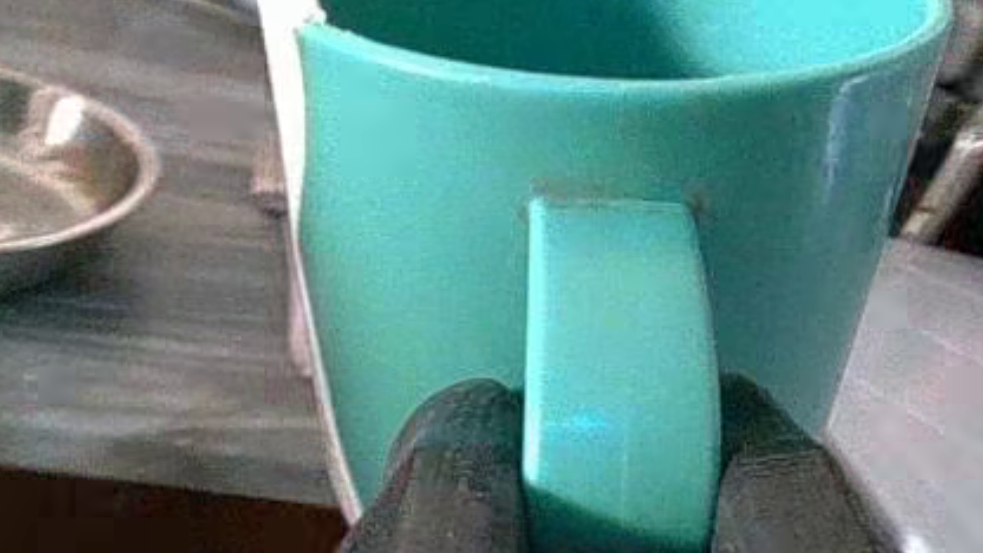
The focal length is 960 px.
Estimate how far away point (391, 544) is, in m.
0.066
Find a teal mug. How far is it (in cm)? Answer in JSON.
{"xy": [599, 142], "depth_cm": 8.5}
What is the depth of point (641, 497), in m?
0.071
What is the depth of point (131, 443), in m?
0.266
